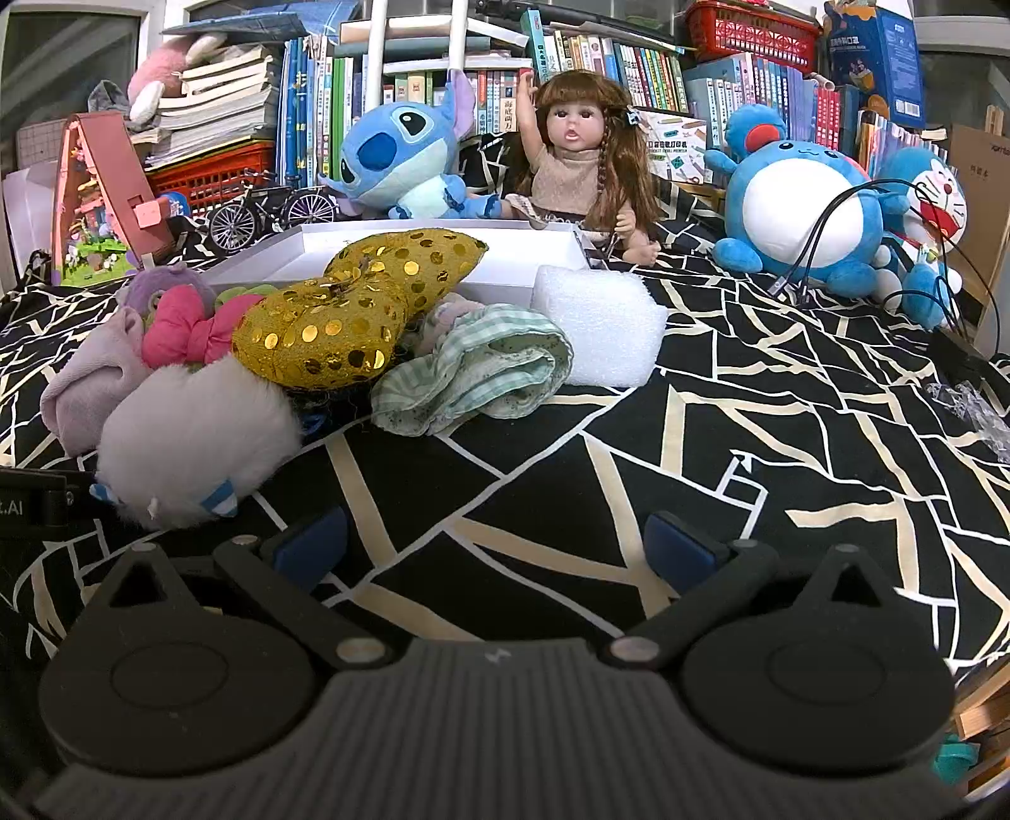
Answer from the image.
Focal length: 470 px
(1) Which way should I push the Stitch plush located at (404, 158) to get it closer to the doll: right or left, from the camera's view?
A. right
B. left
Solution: A
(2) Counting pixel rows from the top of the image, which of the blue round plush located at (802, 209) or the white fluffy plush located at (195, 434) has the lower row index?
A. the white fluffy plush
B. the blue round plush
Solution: B
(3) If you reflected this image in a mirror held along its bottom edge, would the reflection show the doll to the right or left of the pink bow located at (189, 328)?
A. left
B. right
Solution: B
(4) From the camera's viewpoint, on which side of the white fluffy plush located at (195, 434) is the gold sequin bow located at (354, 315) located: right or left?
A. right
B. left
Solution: A
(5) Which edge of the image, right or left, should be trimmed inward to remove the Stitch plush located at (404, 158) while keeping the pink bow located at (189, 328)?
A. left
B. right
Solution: B
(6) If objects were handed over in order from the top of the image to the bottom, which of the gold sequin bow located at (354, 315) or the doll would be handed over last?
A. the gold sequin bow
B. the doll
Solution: A
